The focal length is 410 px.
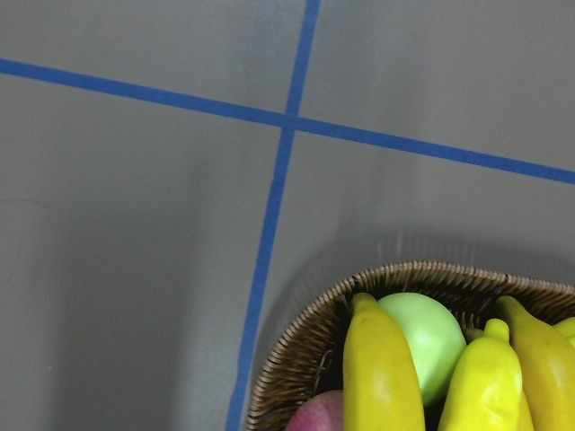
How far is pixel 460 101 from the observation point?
0.314 meters

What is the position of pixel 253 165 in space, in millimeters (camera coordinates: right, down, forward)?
(-25, -35, 301)

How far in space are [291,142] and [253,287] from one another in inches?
4.32

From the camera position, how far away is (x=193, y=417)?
0.979 ft

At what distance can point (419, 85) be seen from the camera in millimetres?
311

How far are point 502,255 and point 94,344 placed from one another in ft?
1.010

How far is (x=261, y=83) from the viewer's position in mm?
300

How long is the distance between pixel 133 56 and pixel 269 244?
165 millimetres

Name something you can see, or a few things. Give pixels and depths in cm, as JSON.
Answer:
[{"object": "green apple", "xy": [422, 345], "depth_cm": 21.9}, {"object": "wicker basket", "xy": [301, 345], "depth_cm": 27.4}]

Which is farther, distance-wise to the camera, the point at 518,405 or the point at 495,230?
the point at 495,230

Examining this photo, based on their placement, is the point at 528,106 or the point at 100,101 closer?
the point at 100,101

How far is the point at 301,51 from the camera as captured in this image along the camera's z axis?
30.3 cm

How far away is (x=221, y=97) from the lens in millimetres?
298

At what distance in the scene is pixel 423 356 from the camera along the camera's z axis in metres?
0.217

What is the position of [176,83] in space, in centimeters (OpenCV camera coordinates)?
(-7.9, -9.3, 29.5)

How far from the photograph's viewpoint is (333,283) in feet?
1.005

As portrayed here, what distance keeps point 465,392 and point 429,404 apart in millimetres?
27

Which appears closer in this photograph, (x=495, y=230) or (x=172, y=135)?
(x=172, y=135)
